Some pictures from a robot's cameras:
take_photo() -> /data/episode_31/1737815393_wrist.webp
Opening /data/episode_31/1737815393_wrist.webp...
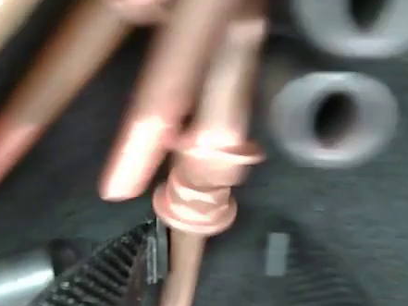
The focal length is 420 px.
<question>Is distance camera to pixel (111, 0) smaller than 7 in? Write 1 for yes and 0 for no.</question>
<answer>1</answer>
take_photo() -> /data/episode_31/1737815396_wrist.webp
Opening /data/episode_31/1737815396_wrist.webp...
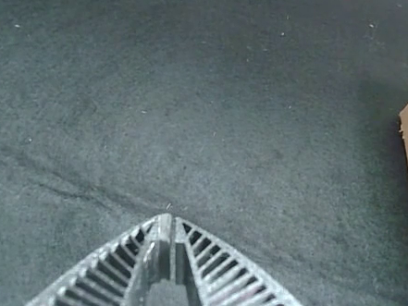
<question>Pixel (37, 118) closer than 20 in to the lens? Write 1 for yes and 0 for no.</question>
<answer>1</answer>
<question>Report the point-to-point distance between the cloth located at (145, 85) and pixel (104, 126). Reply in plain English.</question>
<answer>approx 1.3 in</answer>
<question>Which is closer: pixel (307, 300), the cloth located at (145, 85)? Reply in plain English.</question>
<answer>It's pixel (307, 300).</answer>
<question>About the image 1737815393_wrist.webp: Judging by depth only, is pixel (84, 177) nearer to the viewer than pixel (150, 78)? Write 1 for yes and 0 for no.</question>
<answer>0</answer>
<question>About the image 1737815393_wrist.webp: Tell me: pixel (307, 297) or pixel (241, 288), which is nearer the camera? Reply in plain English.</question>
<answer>The nearer one is pixel (307, 297).</answer>
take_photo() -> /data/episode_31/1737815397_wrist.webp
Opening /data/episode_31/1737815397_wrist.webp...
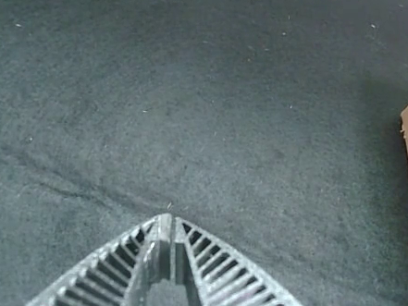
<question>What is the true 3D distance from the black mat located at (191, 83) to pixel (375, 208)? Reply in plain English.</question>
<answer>4.2 in</answer>
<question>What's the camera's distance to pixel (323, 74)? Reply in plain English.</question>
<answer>The camera is 9.7 in from pixel (323, 74).</answer>
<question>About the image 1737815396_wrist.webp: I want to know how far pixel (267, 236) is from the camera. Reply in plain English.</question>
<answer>Looks like 6.9 in.</answer>
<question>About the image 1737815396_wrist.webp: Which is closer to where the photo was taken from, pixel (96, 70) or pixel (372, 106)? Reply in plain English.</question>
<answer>Pretty sure it's pixel (96, 70).</answer>
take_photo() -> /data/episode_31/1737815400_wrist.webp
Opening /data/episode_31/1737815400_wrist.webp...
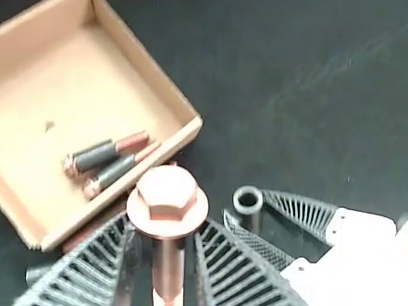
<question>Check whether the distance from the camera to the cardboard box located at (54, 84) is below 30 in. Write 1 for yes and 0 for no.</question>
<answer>1</answer>
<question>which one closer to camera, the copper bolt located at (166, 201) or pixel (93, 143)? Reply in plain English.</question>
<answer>The copper bolt located at (166, 201), I think.</answer>
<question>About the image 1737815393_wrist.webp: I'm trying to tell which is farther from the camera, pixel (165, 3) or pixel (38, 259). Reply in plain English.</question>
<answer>Pixel (38, 259) is further.</answer>
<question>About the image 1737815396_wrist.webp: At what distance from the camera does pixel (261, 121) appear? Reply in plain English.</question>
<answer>Maybe 8.4 in.</answer>
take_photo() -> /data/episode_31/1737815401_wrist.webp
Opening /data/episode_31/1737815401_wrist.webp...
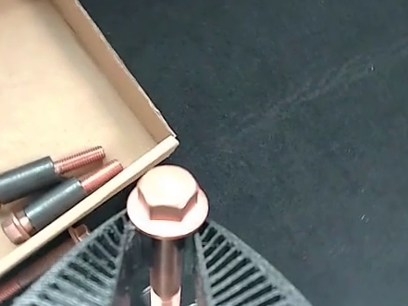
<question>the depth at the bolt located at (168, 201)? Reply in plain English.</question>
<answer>Around 4.3 in.</answer>
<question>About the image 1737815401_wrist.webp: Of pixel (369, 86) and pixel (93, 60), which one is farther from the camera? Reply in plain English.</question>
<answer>Pixel (369, 86) lies farther out.</answer>
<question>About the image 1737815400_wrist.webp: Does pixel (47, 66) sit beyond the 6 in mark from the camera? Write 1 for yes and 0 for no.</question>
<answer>1</answer>
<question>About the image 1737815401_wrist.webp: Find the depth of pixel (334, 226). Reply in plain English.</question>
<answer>Its depth is about 11.6 in.</answer>
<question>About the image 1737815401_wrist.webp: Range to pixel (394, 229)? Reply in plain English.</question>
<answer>12.0 in.</answer>
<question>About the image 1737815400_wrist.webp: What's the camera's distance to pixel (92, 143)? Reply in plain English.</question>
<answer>13.8 in from the camera.</answer>
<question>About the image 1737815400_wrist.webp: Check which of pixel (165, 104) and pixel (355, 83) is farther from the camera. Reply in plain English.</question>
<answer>Pixel (355, 83) is further away.</answer>
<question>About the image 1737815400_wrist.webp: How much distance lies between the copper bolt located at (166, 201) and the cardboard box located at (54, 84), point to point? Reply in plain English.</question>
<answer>roughly 11.2 in</answer>
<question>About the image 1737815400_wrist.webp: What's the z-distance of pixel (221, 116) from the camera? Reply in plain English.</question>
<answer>15.3 in or so.</answer>
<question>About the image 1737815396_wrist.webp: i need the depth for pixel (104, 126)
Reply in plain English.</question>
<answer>About 7.4 in.</answer>
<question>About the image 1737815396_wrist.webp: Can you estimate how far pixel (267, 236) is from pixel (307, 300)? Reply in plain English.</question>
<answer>I'd say 1.2 in.</answer>
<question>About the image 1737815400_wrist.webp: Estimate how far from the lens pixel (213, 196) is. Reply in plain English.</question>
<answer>Roughly 14.3 in from the viewpoint.</answer>
